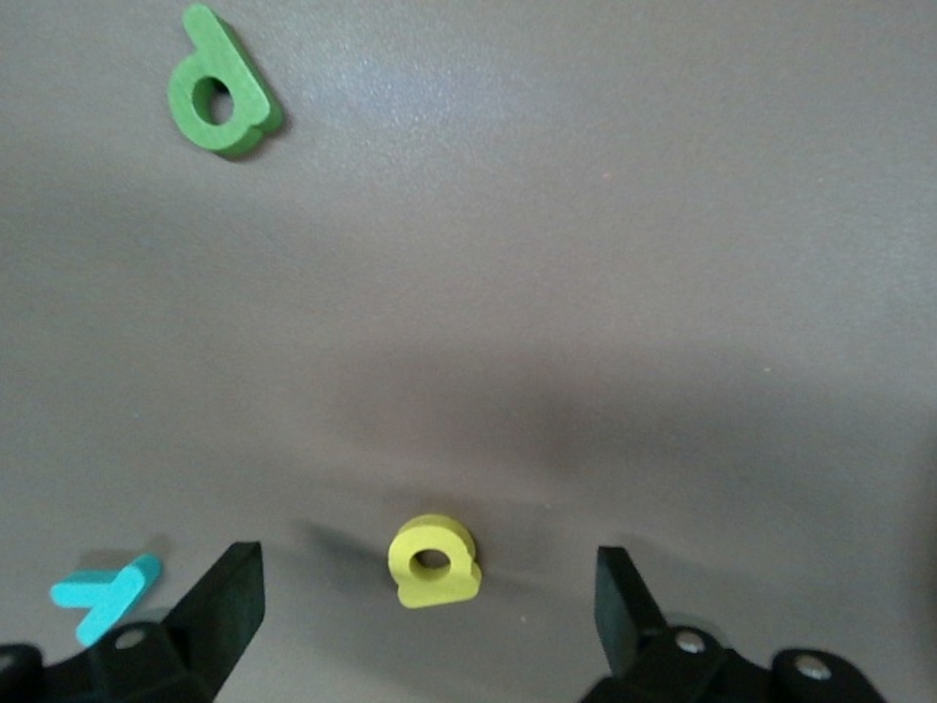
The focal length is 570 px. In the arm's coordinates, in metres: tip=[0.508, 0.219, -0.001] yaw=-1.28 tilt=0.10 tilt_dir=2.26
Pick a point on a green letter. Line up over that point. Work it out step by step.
Green letter: pixel (220, 59)
Where the gripper would land: (437, 551)
Gap right in the image ≈ -0.051 m
Gap up in the image ≈ 0.136 m
Image right, in the arm's axes = (cos(yaw), sin(yaw)) = (cos(-1.28), sin(-1.28)) = (0.287, -0.958)
Image up, in the arm's axes = (-sin(yaw), cos(yaw)) = (0.958, 0.287)
Move = gap right · image right + gap up · image up = -0.051 · (0.287, -0.958) + 0.136 · (0.958, 0.287) = (0.116, 0.088) m
Target = tip + move = (0.508, 0.219) + (0.116, 0.088) = (0.624, 0.307) m
Distance to move = √(0.116² + 0.088²) = 0.146 m
Lined up before moving (within 0.02 m)? 0.146 ≥ 0.02, so no
